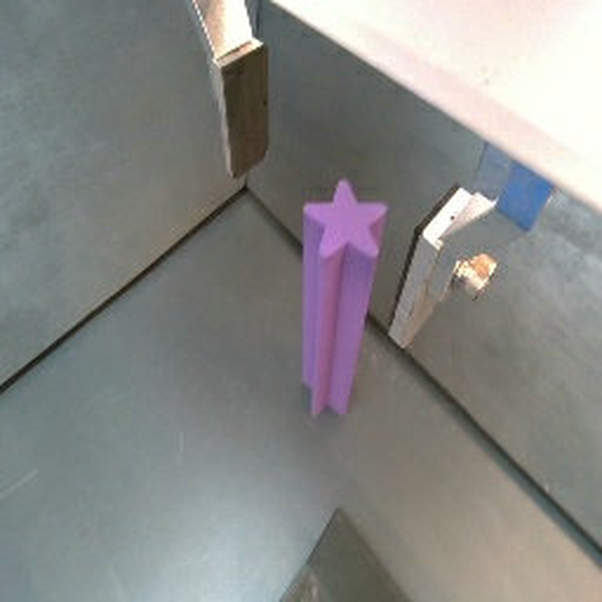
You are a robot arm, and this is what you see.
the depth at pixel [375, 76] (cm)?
Around 32.8 cm
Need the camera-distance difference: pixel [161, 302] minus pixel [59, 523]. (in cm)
Around 8.4 cm
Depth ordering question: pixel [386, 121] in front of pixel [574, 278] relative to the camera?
No
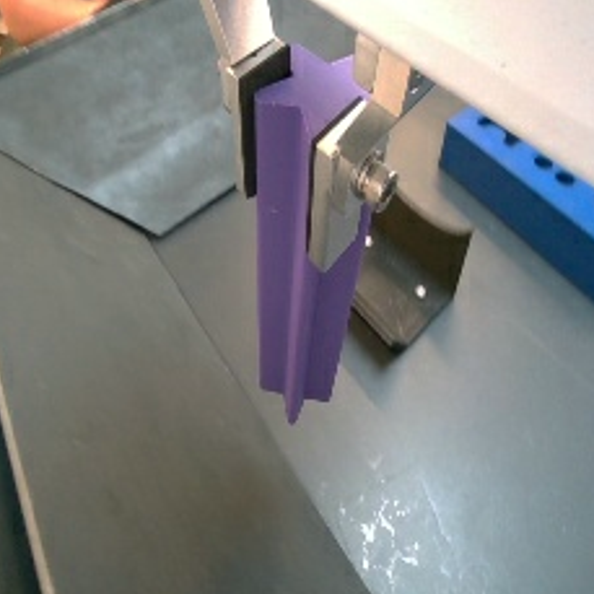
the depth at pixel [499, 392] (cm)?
Around 37.9 cm
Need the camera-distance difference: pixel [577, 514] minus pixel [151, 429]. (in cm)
Around 4.7 cm
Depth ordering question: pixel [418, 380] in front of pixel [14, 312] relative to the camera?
No
